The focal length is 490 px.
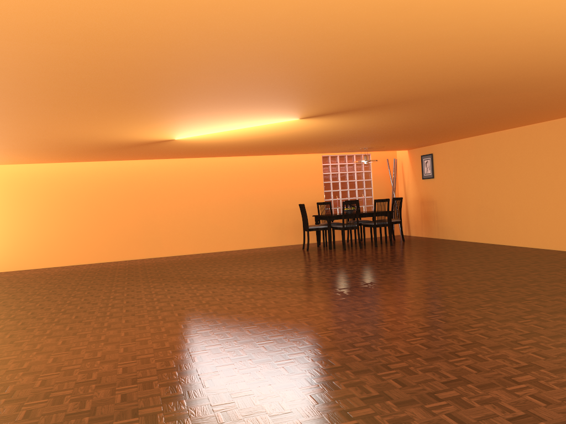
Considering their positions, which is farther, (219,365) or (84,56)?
(219,365)

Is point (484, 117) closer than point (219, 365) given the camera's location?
No

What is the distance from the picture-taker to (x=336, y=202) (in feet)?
32.1

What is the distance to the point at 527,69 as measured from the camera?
347cm

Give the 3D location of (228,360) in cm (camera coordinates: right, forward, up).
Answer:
(-31, 284, -86)

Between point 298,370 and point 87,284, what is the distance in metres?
4.34

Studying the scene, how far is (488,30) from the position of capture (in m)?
2.53

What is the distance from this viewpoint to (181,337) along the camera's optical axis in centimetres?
338

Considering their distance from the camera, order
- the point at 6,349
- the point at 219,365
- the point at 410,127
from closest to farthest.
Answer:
the point at 219,365 → the point at 6,349 → the point at 410,127

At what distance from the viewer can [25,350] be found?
3.31 meters

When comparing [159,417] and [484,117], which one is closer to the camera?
[159,417]

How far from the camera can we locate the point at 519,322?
3224 millimetres

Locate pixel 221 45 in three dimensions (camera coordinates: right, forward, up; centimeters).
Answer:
(-31, 250, 85)

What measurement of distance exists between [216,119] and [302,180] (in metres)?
4.95

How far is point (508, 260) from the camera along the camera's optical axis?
589 cm

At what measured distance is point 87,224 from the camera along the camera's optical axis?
27.6 feet

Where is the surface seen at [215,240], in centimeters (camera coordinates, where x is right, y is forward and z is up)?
(-125, 906, -53)

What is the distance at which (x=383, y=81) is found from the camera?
3.55 m

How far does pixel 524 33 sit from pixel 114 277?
5563 millimetres

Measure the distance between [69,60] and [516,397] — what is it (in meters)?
2.70

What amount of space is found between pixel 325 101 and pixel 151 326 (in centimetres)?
231

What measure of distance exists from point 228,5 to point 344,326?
7.41 feet

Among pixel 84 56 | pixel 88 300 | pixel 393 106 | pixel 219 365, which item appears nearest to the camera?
pixel 84 56
